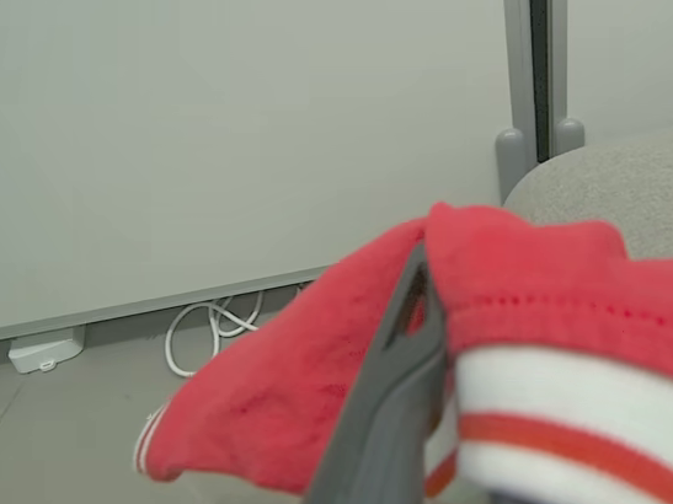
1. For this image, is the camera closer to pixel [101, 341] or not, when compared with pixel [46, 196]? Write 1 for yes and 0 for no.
0
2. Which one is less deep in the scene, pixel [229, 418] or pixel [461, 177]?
pixel [229, 418]
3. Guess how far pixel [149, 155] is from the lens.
0.788 metres
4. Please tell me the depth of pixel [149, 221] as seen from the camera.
0.845 metres
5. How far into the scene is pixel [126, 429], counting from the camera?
0.835 metres
